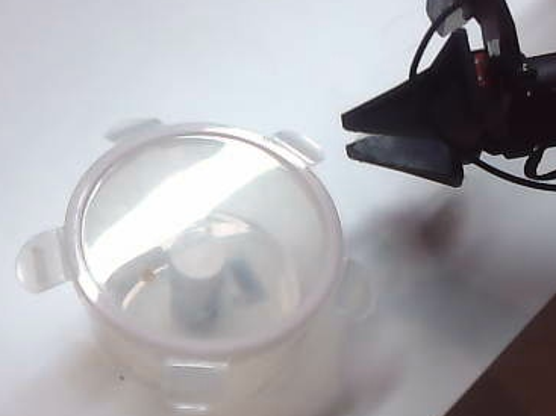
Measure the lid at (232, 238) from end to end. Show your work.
True size ≈ 14.9 cm
Edge pixels: (67, 244), (340, 235)
Apparent size = √((340 - 67)² + (244 - 235)²) = 273 px
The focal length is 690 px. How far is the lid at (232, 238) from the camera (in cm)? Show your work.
Depth = focal length · true size / apparent size = 690 · 14.9 / 273 = 37.7 cm
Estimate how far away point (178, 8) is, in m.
0.588
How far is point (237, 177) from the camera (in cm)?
41.7
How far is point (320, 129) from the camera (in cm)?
54.7
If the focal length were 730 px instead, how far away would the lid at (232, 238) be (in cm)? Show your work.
Depth = focal length · true size / apparent size = 730 · 14.9 / 273 = 39.8 cm
